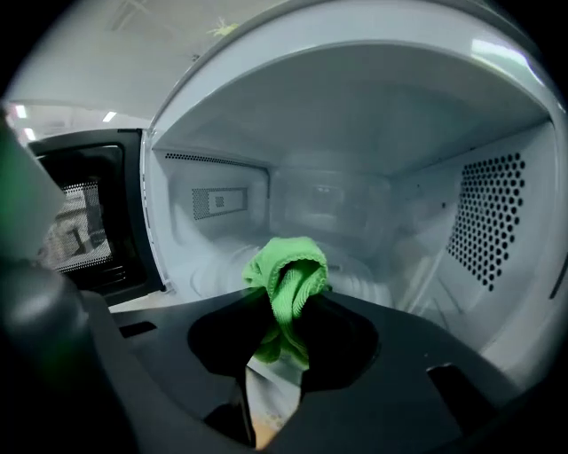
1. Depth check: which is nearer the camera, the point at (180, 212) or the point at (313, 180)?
The point at (180, 212).
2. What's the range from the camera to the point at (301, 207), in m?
0.327 metres.
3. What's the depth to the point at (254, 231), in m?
0.342 metres.
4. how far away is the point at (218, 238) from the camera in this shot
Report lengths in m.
0.258 metres.
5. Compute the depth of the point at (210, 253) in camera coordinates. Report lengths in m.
0.224 metres.
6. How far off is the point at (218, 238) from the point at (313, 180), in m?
0.243 metres.
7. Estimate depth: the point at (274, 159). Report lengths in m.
0.261 metres.
